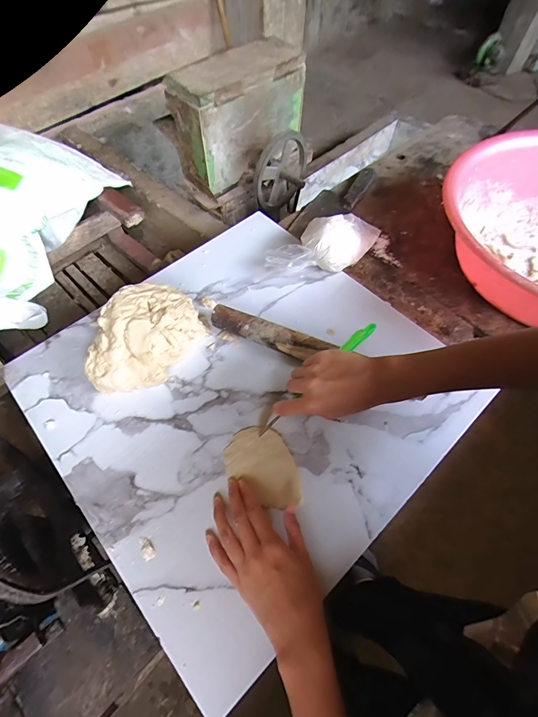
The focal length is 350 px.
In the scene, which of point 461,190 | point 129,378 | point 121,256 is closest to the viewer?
point 129,378

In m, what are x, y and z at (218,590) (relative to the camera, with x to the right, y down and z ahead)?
(-0.052, 0.241, 0.363)

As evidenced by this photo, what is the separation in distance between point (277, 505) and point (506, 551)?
114.9cm

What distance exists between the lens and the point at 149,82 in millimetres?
1407

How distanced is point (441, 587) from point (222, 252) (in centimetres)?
117.5

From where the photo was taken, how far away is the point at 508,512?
119.0cm

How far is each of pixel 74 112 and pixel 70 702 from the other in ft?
5.41

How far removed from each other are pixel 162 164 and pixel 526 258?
4.966ft

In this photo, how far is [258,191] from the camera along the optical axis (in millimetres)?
903

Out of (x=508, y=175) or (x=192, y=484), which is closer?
(x=192, y=484)

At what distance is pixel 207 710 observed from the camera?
0.32 meters

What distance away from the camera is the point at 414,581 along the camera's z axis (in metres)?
1.06

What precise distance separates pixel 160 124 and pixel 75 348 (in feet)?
2.42

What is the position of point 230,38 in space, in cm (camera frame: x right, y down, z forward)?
(-16.7, -139.8, 152.4)

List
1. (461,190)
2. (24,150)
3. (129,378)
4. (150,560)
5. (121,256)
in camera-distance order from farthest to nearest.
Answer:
(121,256)
(24,150)
(461,190)
(129,378)
(150,560)

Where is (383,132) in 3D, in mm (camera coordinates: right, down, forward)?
(675, -1331, 2057)

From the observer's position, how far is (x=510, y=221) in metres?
0.65

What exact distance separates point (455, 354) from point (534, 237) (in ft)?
1.48

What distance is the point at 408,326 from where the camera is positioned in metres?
0.53

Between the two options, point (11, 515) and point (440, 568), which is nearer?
point (11, 515)

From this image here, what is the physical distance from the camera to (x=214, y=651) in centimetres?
34.1

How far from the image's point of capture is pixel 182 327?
1.554 ft

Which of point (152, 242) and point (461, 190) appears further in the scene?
point (152, 242)
